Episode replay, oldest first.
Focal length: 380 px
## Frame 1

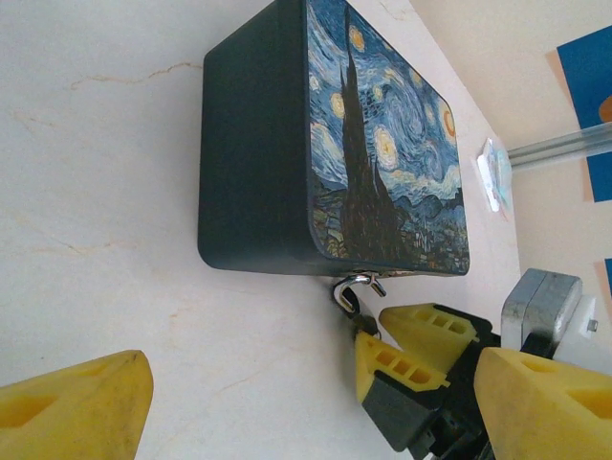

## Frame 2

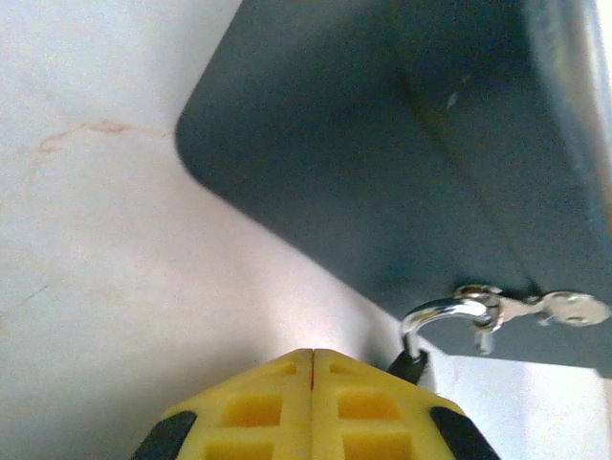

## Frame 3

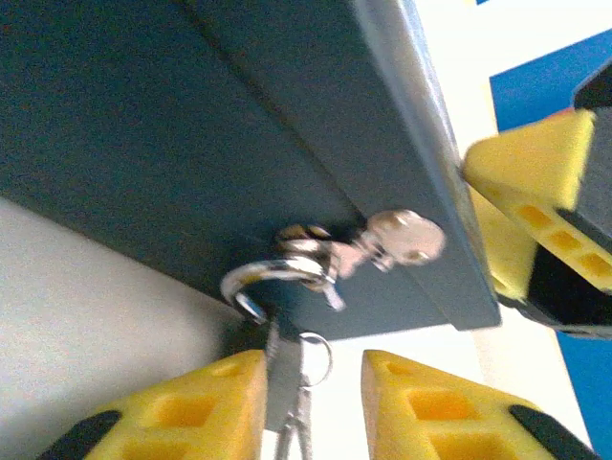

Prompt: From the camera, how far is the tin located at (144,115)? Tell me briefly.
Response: About 5.7 cm.

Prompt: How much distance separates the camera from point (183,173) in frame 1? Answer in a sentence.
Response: I'd estimate 18.5 cm.

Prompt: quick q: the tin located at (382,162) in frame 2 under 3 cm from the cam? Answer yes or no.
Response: no

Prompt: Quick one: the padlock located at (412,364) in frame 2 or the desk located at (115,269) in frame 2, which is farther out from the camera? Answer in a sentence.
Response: I think the padlock.

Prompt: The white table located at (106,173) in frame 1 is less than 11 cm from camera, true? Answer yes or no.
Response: no

